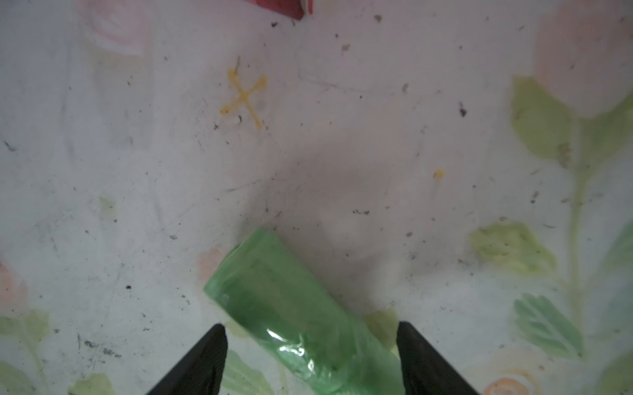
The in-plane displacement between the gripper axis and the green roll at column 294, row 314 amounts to one centimetre to the left and one centimetre up.
